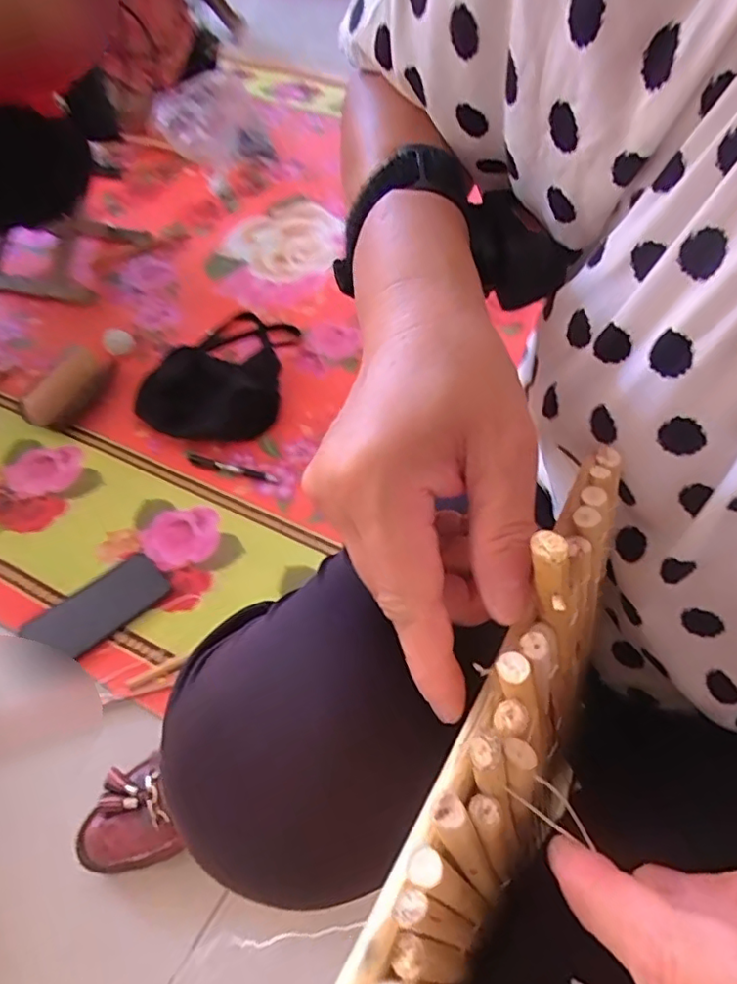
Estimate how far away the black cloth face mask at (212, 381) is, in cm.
91.6
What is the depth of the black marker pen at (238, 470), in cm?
83.1
